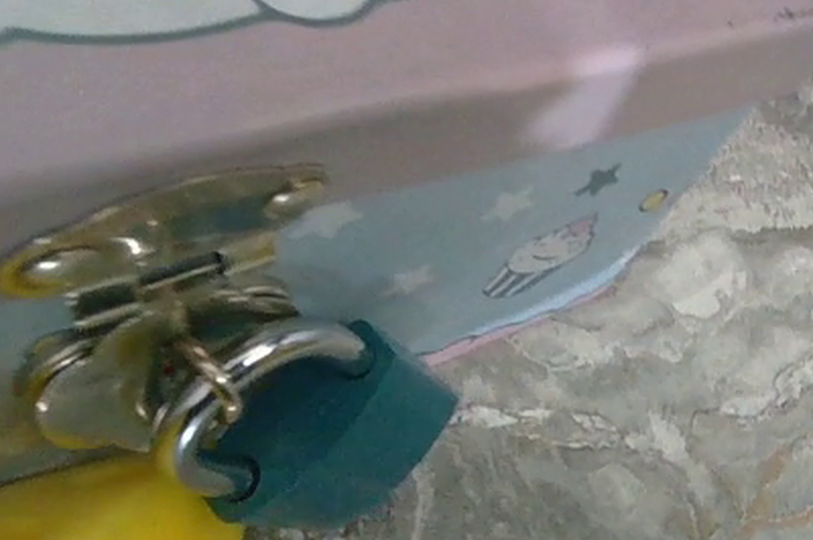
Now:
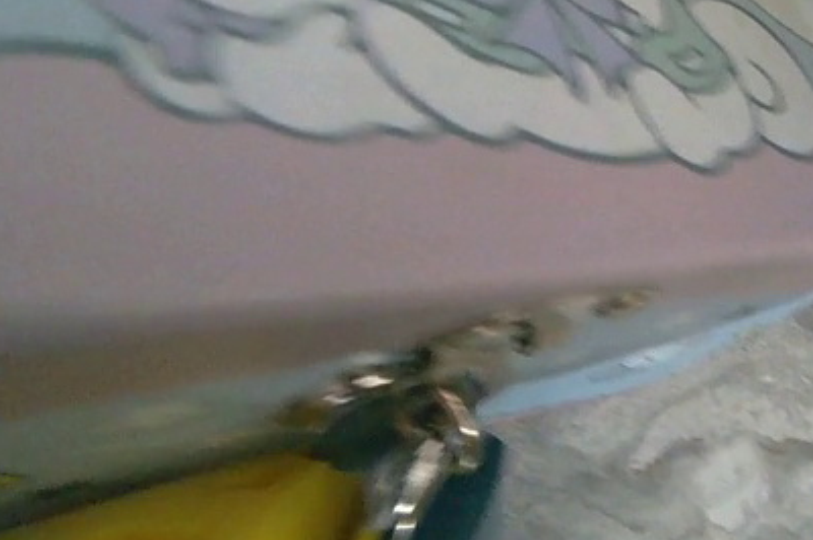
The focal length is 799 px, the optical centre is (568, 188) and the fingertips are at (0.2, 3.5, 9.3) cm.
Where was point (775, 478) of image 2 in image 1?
[754, 265]
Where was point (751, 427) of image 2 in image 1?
[719, 224]
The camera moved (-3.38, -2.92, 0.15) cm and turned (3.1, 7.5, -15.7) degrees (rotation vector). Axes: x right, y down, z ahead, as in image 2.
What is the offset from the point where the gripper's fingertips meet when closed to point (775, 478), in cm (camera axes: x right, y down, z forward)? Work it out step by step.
In image 1: (754, 265)
Lens distortion: small
With the camera's turn undone = (754, 265) rotated by (-3.1, -7.5, 15.7) degrees = (616, 339)
Parallax in x = 616 - 775 = -159 px
Pixels from centre = 616 - 568 = 48 px
Depth = (focal length * move right - pixels from centre * move ahead) / parallax = (799 * (-3.38) - 48 * 0.15) / (-159) = (-2700.62 - 7.2) / (-159) = -2707.82 / (-159) = 17.0 cm
Right of the camera = (x - centre x) * depth / focal length = (775 - 568) * 17.0 / 799 = 4.4 cm
Down from the camera = (y - centre y) * depth / focal length = (478 - 188) * 17.0 / 799 = 6.2 cm
From the fingertips = (right, down, depth) - fingertips = (4.4, 6.2, 17.0) - (0.2, 3.5, 9.3) = (4.2, 2.7, 7.7) cm
Would the fingertips close on that exact spot? no
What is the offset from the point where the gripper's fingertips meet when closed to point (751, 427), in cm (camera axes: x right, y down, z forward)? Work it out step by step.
In image 1: (719, 224)
Lens distortion: small
With the camera's turn undone = (719, 224) rotated by (-3.1, -7.5, 15.7) degrees = (593, 291)
Parallax in x = 593 - 751 = -158 px
Pixels from centre = 593 - 568 = 25 px
Depth = (focal length * move right - pixels from centre * move ahead) / parallax = (799 * (-3.38) - 25 * 0.15) / (-158) = (-2700.62 - 3.75) / (-158) = -2704.37 / (-158) = 17.1 cm
Right of the camera = (x - centre x) * depth / focal length = (751 - 568) * 17.1 / 799 = 3.9 cm
Down from the camera = (y - centre y) * depth / focal length = (427 - 188) * 17.1 / 799 = 5.1 cm
From the fingertips = (right, down, depth) - fingertips = (3.9, 5.1, 17.1) - (0.2, 3.5, 9.3) = (3.7, 1.6, 7.8) cm
Would the fingertips close on that exact spot? no
